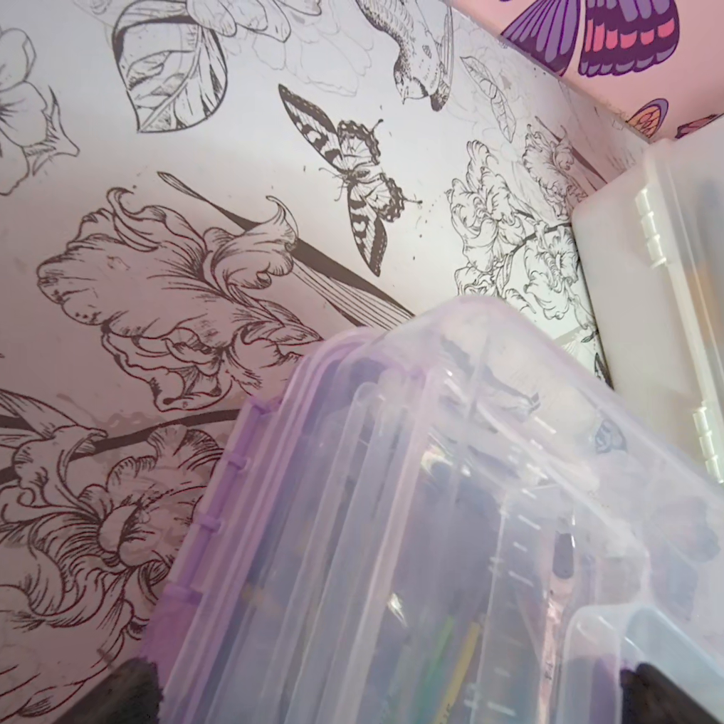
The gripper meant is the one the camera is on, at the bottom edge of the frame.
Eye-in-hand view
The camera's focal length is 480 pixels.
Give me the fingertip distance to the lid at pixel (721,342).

Something like 13.7 inches.

